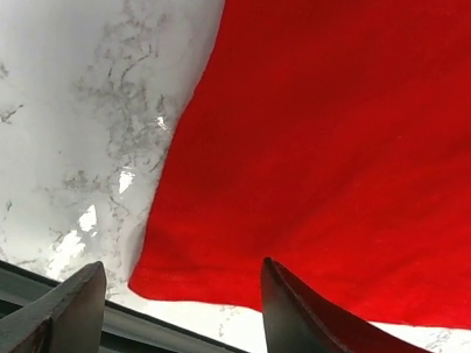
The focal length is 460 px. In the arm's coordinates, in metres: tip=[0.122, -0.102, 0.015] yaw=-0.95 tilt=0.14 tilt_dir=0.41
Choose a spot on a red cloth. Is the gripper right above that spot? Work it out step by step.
Red cloth: at (363, 139)
Going straight down, the gripper lands at: (179, 255)
Error right in the picture ~ 0.050 m
Error up in the picture ~ 0.047 m
Picture right, in the arm's axes = (cos(yaw), sin(yaw)) = (cos(-0.95), sin(-0.95)) = (0.582, -0.813)
Picture up, in the arm's axes = (-sin(yaw), cos(yaw)) = (0.813, 0.582)
Move = error right * picture right + error up * picture up = 0.050 * (0.582, -0.813) + 0.047 * (0.813, 0.582) = (0.067, -0.013) m
Target = tip + move = (0.122, -0.102) + (0.067, -0.013) = (0.189, -0.115) m
Distance to move = sqrt(0.067**2 + (-0.013)**2) = 0.068 m
Lined up (within 0.02 m)? 0.068 >= 0.02, so no
